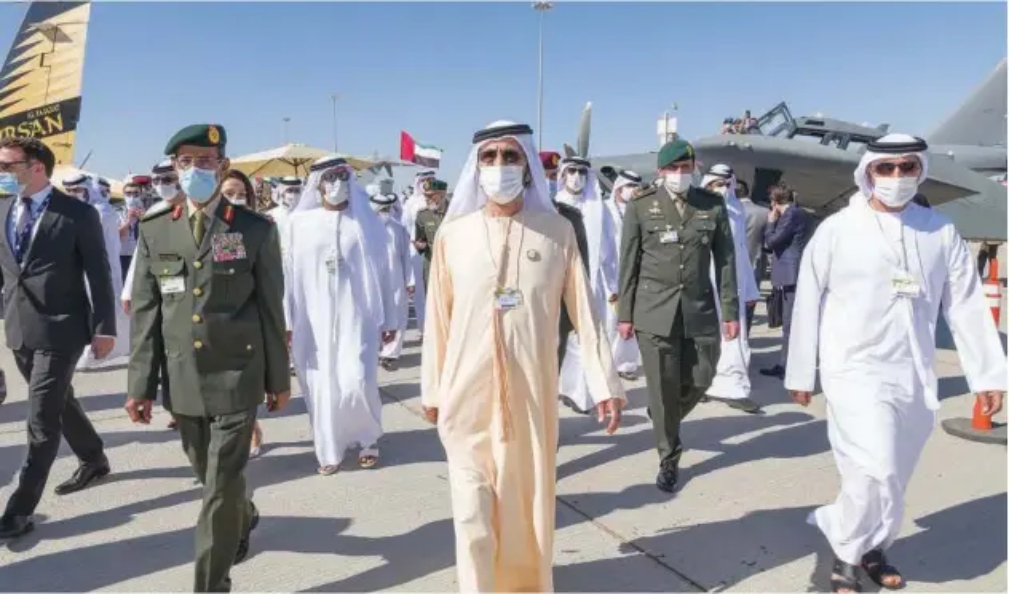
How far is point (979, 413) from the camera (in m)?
5.262
